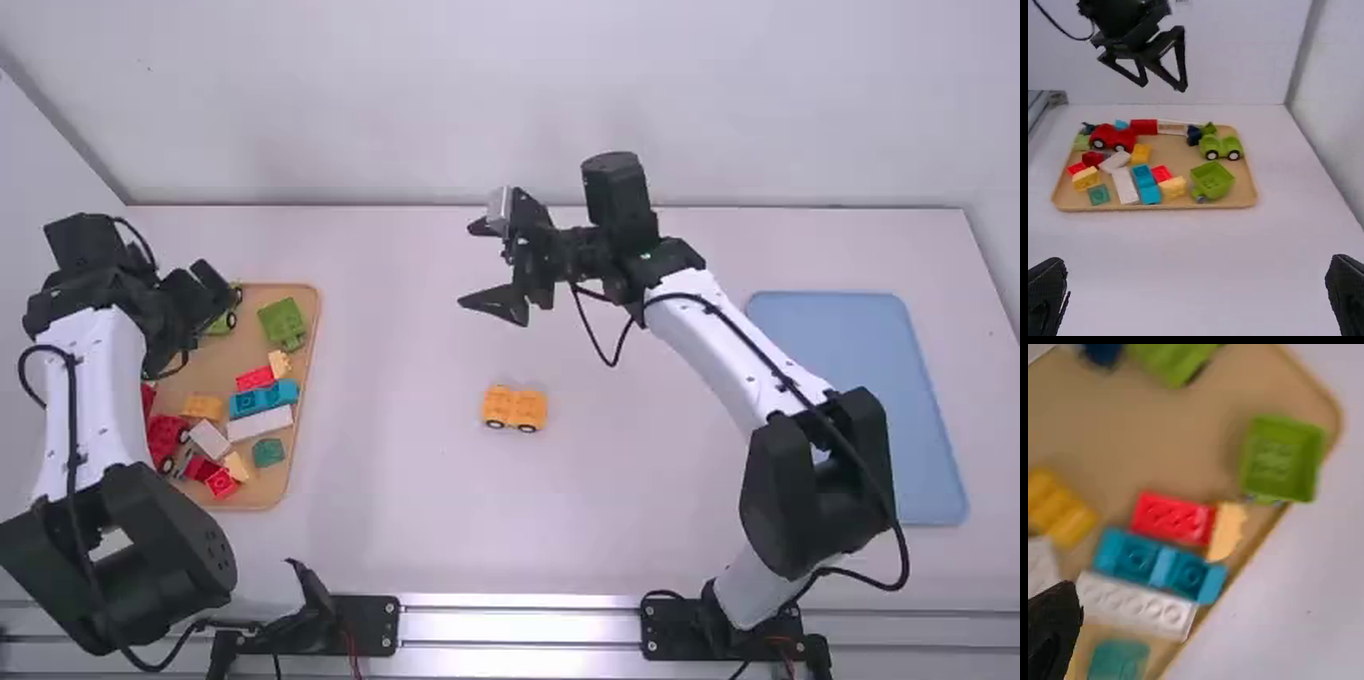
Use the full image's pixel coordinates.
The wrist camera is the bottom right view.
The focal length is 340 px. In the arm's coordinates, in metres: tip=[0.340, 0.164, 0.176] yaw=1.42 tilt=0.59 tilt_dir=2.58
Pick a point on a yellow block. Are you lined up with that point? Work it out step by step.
Yellow block: at (1053, 508)
Going straight down, the gripper lands at: (1183, 536)
Offset right in the picture ≈ -0.097 m
Offset up in the picture ≈ 0.024 m
Picture right, in the arm's axes = (cos(yaw), sin(yaw)) = (cos(1.42), sin(1.42)) = (0.150, 0.989)
Picture up, in the arm's axes = (-sin(yaw), cos(yaw)) = (-0.989, 0.150)
Move = offset right × picture right + offset up × picture up = -0.097 × (0.150, 0.989) + 0.024 × (-0.989, 0.150) = (-0.038, -0.092) m
Target = tip + move = (0.340, 0.164) + (-0.038, -0.092) = (0.302, 0.072) m
Length of the move = √((-0.038)² + (-0.092)²) = 0.100 m
Lined up (within 0.02 m)? 0.100 ≥ 0.02, so no
